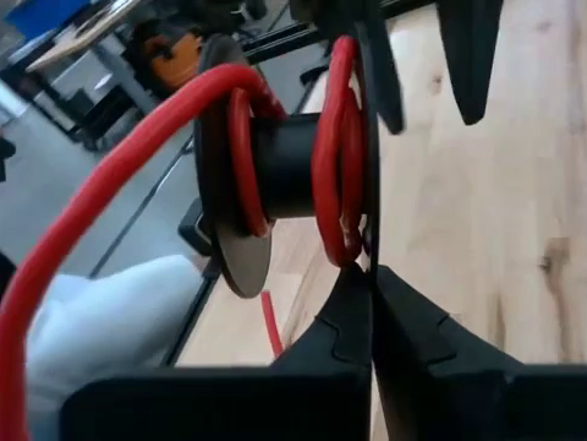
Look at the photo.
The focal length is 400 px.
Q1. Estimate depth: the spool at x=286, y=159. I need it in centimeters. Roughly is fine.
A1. Depth: 10 centimeters.

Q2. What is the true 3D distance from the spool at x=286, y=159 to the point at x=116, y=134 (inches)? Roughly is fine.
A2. Close to 142 inches.

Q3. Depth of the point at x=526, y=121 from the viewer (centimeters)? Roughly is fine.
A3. The depth is 32 centimeters.

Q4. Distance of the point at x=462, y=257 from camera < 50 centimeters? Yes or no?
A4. Yes.

